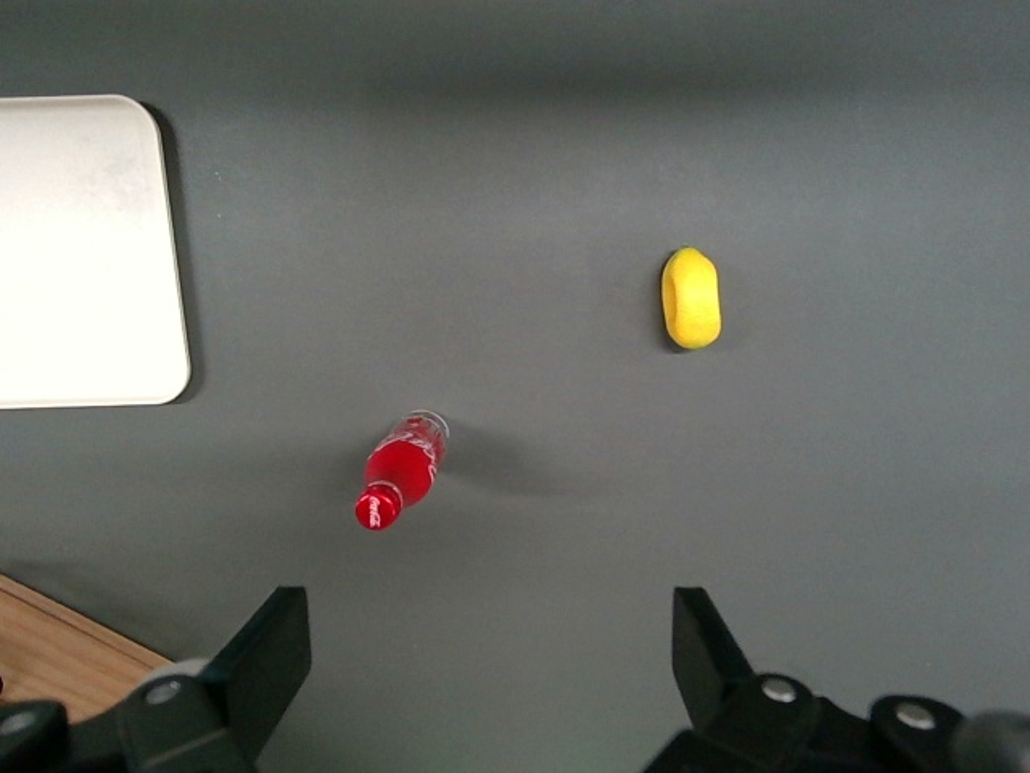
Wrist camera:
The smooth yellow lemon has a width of 5 cm.
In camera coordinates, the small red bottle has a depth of 44 cm.
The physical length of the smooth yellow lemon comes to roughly 9 cm.
